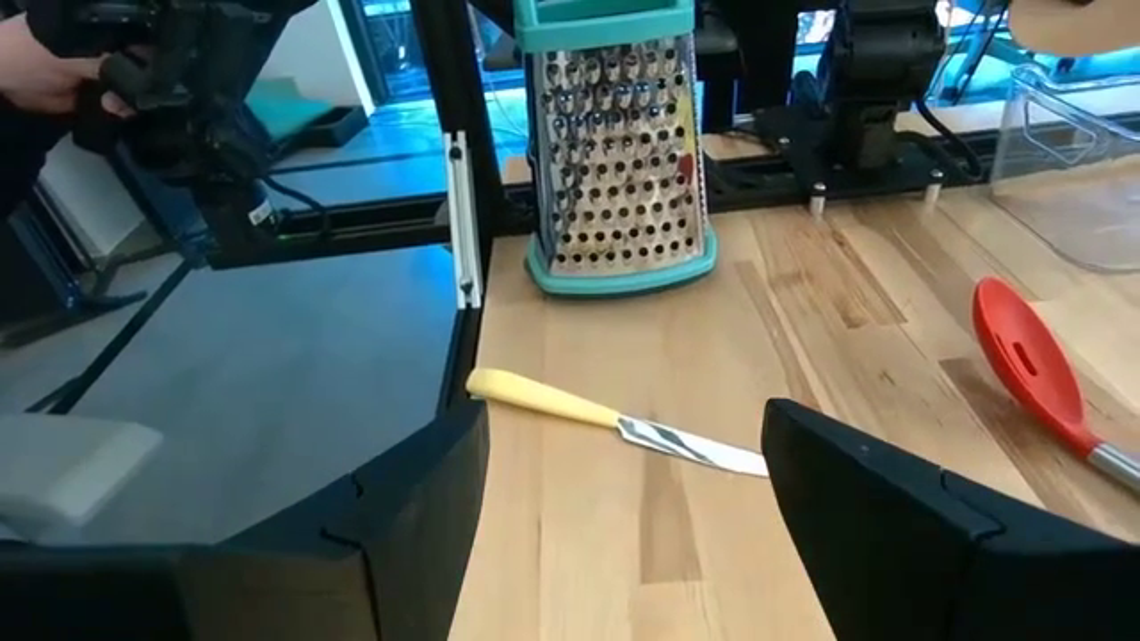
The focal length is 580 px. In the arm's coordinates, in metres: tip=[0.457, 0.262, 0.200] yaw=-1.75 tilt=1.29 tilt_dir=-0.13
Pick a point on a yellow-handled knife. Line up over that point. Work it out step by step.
Yellow-handled knife: pixel (610, 422)
Going straight down, the gripper lands: below the picture
Offset right in the picture: about -0.025 m
Offset up in the picture: about 0.177 m
Picture right, in the arm's axes = (cos(yaw), sin(yaw)) = (cos(-1.75), sin(-1.75)) = (-0.178, -0.984)
Picture up, in the arm's axes = (-sin(yaw), cos(yaw)) = (0.984, -0.178)
Move = offset right * picture right + offset up * picture up = -0.025 * (-0.178, -0.984) + 0.177 * (0.984, -0.178) = (0.179, -0.007) m
New position = tip + move = (0.457, 0.262) + (0.179, -0.007) = (0.636, 0.255) m
Distance to move = sqrt(0.179^2 + (-0.007)^2) = 0.179 m
Lined up to begin with (within 0.02 m)? 0.179 >= 0.02, so no
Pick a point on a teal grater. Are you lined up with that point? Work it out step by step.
Teal grater: pixel (617, 154)
Going straight down, the gripper lands: below the picture
Offset right in the picture: about 0.003 m
Offset up in the picture: about 0.310 m
Picture right, in the arm's axes = (cos(yaw), sin(yaw)) = (cos(-1.75), sin(-1.75)) = (-0.178, -0.984)
Picture up, in the arm's axes = (-sin(yaw), cos(yaw)) = (0.984, -0.178)
Move = offset right * picture right + offset up * picture up = 0.003 * (-0.178, -0.984) + 0.310 * (0.984, -0.178) = (0.305, -0.058) m
New position = tip + move = (0.457, 0.262) + (0.305, -0.058) = (0.762, 0.204) m
Distance to move = sqrt(0.305^2 + (-0.058)^2) = 0.310 m
Lined up (within 0.02 m)? 0.310 >= 0.02, so no
